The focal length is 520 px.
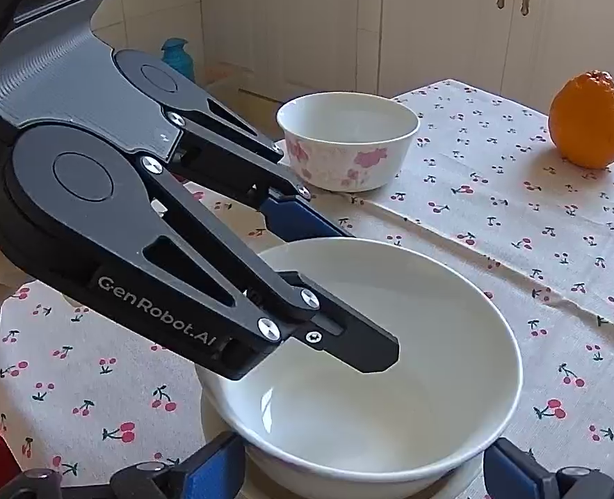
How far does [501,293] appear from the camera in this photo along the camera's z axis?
30.6 centimetres

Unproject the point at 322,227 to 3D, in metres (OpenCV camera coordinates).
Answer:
(0.006, -0.009, 0.205)

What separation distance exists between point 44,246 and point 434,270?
13.0 centimetres

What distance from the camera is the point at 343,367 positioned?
0.186m

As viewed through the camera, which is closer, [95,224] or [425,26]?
[95,224]

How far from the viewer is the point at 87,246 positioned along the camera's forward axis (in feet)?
0.349

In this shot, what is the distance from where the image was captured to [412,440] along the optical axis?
16.3cm

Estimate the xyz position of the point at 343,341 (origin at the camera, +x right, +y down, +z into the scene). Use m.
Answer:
(0.012, 0.029, 0.163)

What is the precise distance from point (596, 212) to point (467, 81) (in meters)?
0.920

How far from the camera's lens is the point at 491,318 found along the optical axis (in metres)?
0.164

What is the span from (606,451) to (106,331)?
28.5cm

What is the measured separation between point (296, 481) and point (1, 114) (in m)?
0.120

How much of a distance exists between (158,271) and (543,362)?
226 millimetres

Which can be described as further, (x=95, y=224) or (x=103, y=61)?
(x=103, y=61)

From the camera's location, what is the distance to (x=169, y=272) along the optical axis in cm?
12.7

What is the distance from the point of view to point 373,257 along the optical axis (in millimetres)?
190

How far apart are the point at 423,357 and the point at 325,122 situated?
29.4 cm

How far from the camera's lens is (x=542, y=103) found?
108.2 cm

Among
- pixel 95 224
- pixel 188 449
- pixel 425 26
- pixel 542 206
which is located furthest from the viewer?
pixel 425 26

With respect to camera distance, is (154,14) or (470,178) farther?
(154,14)

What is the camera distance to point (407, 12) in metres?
1.231

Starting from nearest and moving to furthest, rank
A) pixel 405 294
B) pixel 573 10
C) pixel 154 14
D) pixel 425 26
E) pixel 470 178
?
1. pixel 405 294
2. pixel 470 178
3. pixel 573 10
4. pixel 425 26
5. pixel 154 14

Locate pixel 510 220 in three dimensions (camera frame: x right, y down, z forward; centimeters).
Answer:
(15.2, -2.4, 37.1)
